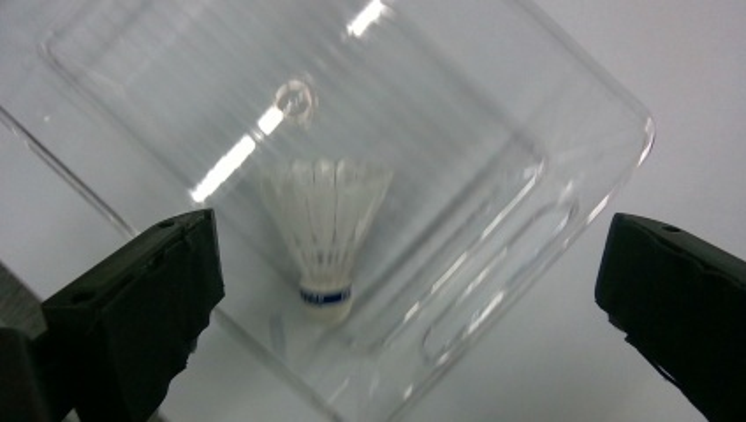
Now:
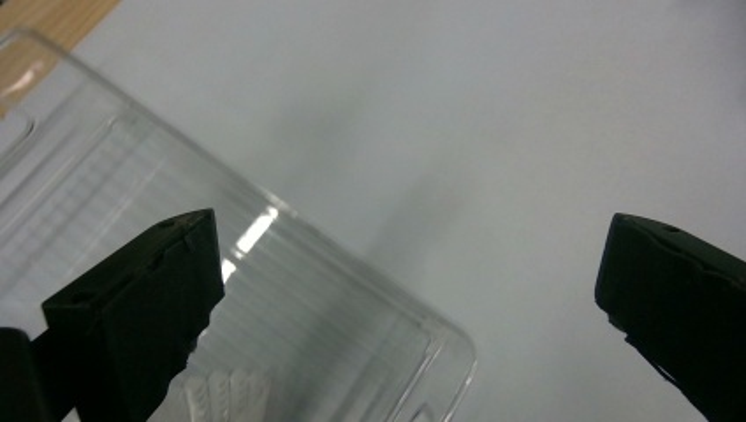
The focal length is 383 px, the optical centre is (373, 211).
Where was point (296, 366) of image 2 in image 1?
[399, 168]
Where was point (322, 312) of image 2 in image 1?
[432, 119]
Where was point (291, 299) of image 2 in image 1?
[401, 101]
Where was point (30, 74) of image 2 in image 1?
out of view
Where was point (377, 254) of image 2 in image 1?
[497, 69]
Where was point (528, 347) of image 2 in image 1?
[632, 189]
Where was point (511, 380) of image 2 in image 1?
[607, 217]
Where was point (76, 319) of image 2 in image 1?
on the gripper
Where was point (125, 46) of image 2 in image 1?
out of view
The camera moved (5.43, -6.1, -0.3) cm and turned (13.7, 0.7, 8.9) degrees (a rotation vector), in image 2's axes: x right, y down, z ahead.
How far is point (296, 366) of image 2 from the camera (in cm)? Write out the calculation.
Same point in image 1: (399, 168)
Lens distortion: small
With the camera's turn undone = (399, 168) rotated by (-13.7, -0.7, -8.9) degrees = (394, 256)
Shift in y = 256 - 366 = -110 px
Pixels from centre = 256 - 211 = 45 px
Depth = (focal length × move down - pixels from centre × move ahead) / shift = (383 × (-6.1) - 45 × (-0.3)) / (-110) = (-2336.3 - (-13.5)) / (-110) = -2322.8 / (-110) = 21.1 cm
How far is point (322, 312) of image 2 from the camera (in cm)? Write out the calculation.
Same point in image 1: (432, 119)
Lens distortion: small
With the camera's turn undone = (432, 119) rotated by (-13.7, -0.7, -8.9) degrees = (418, 205)
Shift in y = 205 - 312 = -107 px
Pixels from centre = 205 - 211 = -6 px
Depth = (focal length × move down - pixels from centre × move ahead) / shift = (383 × (-6.1) - (-6) × (-0.3)) / (-107) = (-2336.3 - 1.8) / (-107) = -2338.1 / (-107) = 21.9 cm
